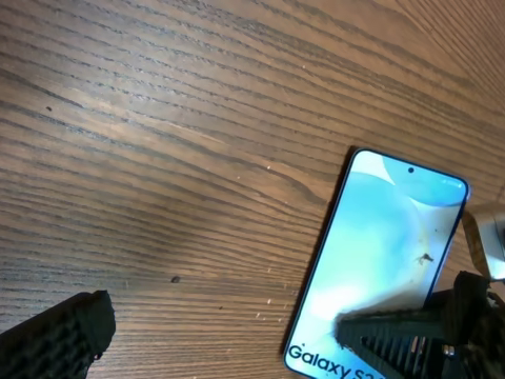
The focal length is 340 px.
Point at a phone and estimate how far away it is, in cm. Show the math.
Position in the image: (401, 199)
Edges: (318, 254), (429, 293)
Apparent size = sqrt((429 - 318)^2 + (293 - 254)^2) = 118 px
True size: about 7.9 cm
Distance from the camera = focal length * true size / apparent size = 340 * 7.9 / 118 = 22.8 cm
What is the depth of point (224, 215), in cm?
18.3
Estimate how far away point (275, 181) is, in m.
0.196
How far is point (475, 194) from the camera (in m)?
0.337
